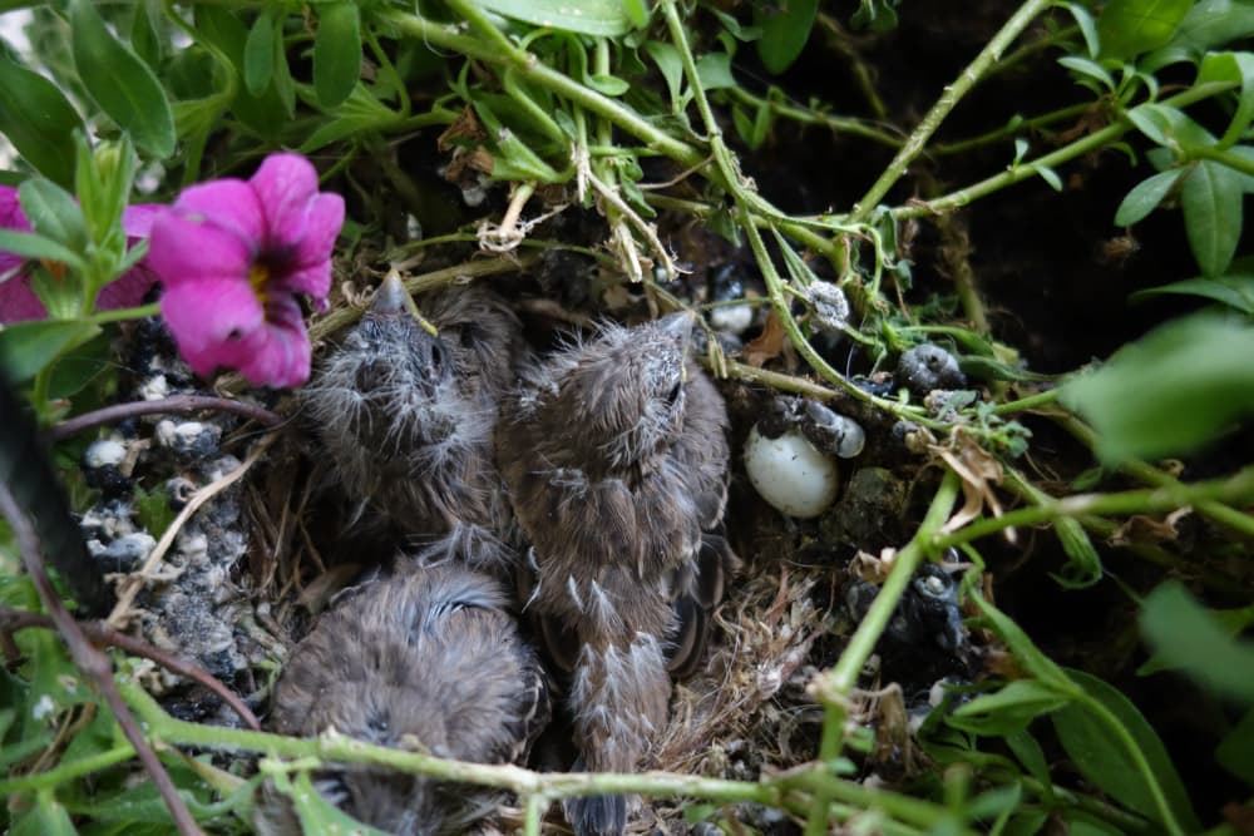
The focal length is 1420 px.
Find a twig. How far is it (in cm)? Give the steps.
Position in the image: (162, 407)
Opposite edges: (49, 433), (280, 415)
Span in the image = sqrt((280 - 49)^2 + (433 - 415)^2) = 232 px
Physical span: about 3.3 cm
Distance from the camera = focal length * physical span / span in the image = 1420 * 3.3 / 232 = 20.2 cm
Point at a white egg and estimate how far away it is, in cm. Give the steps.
Position in the image: (790, 473)
Opposite edges: (746, 441), (830, 503)
Span in the image = sqrt((830 - 746)^2 + (503 - 441)^2) = 104 px
Physical span: about 1.7 cm
Distance from the camera = focal length * physical span / span in the image = 1420 * 1.7 / 104 = 23.2 cm
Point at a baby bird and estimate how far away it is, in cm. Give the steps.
Position in the image: (423, 420)
Opposite edges: (393, 275), (428, 558)
Span in the image = sqrt((428 - 393)^2 + (558 - 275)^2) = 285 px
Physical span: about 4.8 cm
Distance from the camera = focal length * physical span / span in the image = 1420 * 4.8 / 285 = 23.9 cm
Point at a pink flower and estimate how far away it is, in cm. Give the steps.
Position in the image: (247, 270)
Opposite edges: (222, 365), (277, 154)
Span in the image = sqrt((277 - 222)^2 + (365 - 154)^2) = 218 px
Physical span: about 2.8 cm
Distance from the camera = focal length * physical span / span in the image = 1420 * 2.8 / 218 = 18.2 cm
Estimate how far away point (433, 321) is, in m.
0.242
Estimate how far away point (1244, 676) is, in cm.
14.2
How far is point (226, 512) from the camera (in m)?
0.221
